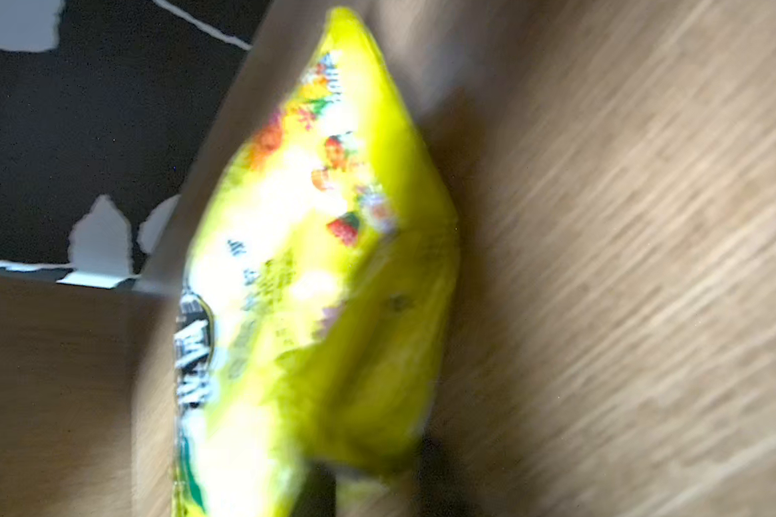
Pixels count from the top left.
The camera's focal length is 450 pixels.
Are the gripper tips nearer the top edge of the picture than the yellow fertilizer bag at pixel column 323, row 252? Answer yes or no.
no
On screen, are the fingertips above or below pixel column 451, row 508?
above
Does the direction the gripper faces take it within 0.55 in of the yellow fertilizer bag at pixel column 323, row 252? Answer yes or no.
no
